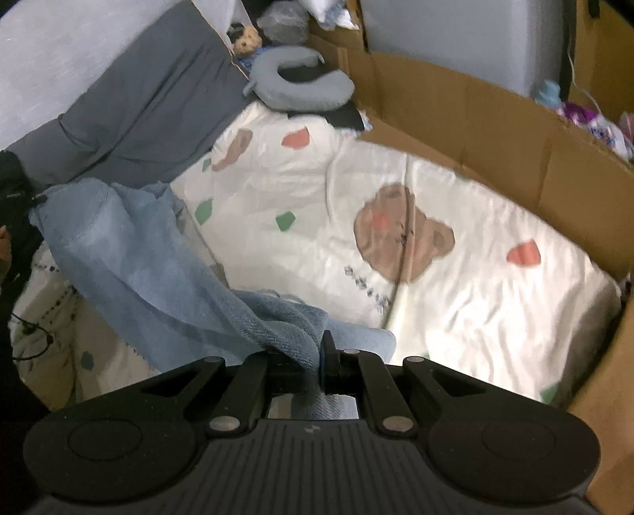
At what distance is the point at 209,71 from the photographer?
2.068ft

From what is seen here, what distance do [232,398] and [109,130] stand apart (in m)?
0.85

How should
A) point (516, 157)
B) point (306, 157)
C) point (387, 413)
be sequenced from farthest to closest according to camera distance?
point (306, 157) → point (516, 157) → point (387, 413)

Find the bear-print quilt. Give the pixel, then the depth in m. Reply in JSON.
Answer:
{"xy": [436, 258], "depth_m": 0.451}

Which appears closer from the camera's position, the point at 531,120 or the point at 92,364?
the point at 531,120

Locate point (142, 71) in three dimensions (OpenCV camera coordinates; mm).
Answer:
(-465, -530, 542)

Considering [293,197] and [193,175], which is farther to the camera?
[193,175]

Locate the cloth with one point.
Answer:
(138, 258)

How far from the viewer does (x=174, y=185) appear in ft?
2.46

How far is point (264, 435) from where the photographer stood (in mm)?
54

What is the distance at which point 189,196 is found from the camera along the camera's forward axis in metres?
0.69

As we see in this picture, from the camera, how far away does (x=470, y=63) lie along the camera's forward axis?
455mm

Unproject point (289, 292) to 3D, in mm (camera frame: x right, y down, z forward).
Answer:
(-49, 31, 475)

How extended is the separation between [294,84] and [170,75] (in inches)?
13.41

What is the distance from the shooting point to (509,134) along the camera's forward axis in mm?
426

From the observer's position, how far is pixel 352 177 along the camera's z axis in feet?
1.95

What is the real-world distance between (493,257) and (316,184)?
0.38 metres

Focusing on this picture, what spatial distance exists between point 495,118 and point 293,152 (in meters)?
0.45

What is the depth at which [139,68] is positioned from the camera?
0.54 m
